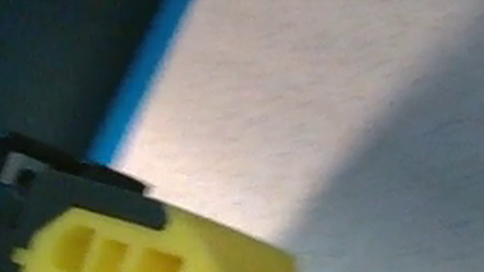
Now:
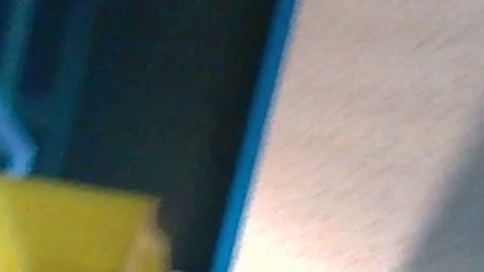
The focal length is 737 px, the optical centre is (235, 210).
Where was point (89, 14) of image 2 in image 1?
out of view
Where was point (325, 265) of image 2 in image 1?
[222, 186]
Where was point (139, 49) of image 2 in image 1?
out of view
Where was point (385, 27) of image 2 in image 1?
out of view
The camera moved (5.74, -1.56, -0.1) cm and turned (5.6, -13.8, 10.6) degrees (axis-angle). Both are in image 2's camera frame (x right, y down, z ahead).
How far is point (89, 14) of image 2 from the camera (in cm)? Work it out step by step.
Match in image 1: out of view, so can't triangulate
Depth by eye ~ 68.7 cm
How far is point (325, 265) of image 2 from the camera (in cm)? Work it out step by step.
Match in image 1: (222, 186)
Lens distortion: small
Corrected for the turn = (222, 186) rotated by (-5.6, 13.8, -10.6) degrees = (404, 244)
Disparity in x = 404 - 325 = 79 px
Pixels from centre = 404 - 235 = 169 px
Depth = (focal length * move right - pixels from centre * move ahead) / disparity = (737 * 5.74 - 169 * (-0.1)) / 79 = (4230.38 - (-16.9)) / 79 = 4247.28 / 79 = 53.8 cm
